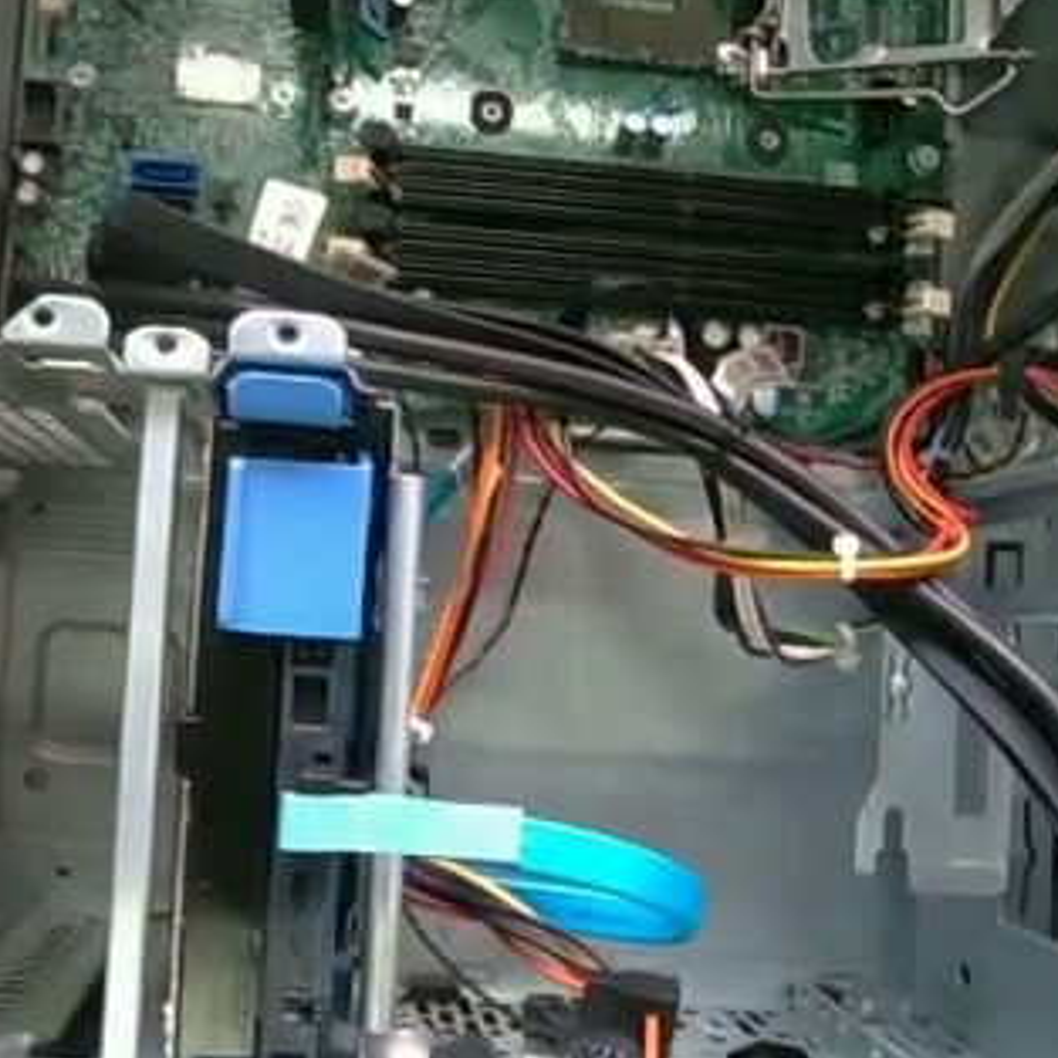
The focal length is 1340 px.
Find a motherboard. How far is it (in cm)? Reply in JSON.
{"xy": [559, 28], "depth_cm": 35.4}
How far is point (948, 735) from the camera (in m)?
0.312
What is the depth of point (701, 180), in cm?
35.0
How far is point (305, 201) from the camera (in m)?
0.275
